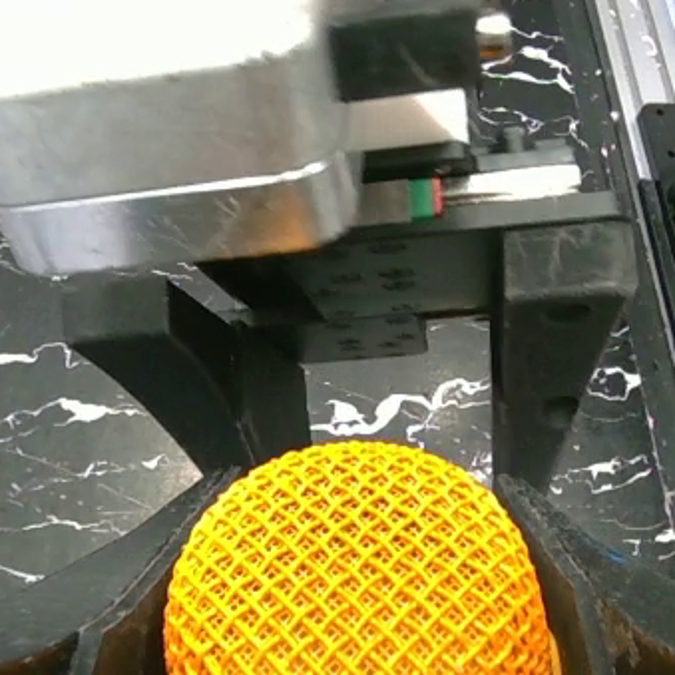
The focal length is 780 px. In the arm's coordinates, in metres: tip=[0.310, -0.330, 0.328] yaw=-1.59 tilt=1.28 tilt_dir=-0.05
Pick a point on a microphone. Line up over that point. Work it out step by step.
Microphone: at (363, 666)
Going straight down, the gripper lands at: (310, 652)
Gap right in the picture ≈ -0.005 m, after correcting for the viewing angle (in raw pixels, the point is right of the landing spot)
Gap up in the picture ≈ -0.036 m
Picture right, in the arm's axes = (cos(yaw), sin(yaw)) = (cos(-1.59), sin(-1.59)) = (-0.019, -1.000)
Picture up, in the arm's axes = (-sin(yaw), cos(yaw)) = (1.000, -0.019)
Move = gap right * picture right + gap up * picture up = -0.005 * (-0.019, -1.000) + (-0.036) * (1.000, -0.019) = (-0.036, 0.006) m
Goal = tip + move = (0.310, -0.330) + (-0.036, 0.006) = (0.274, -0.324) m
Length of the move = sqrt((-0.036)^2 + 0.006^2) = 0.036 m
Lined up before moving (within 0.02 m)? 0.036 >= 0.02, so no
